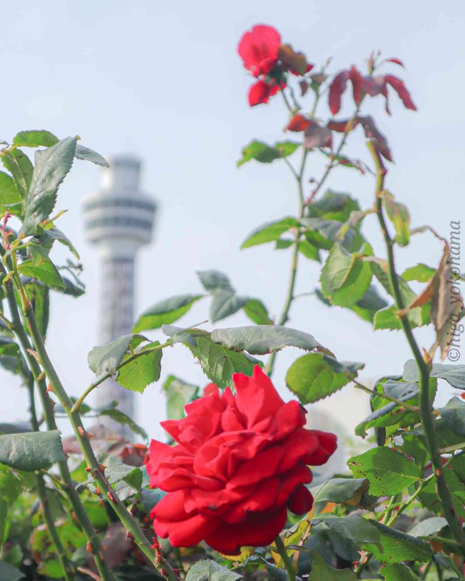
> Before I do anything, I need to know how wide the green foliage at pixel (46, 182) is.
3.4 cm.
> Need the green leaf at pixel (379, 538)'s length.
7.0 cm.
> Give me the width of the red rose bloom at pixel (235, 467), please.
9.5 cm.
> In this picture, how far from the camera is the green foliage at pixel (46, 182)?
67.6 cm.
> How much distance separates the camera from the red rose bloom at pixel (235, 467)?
55.2 cm.
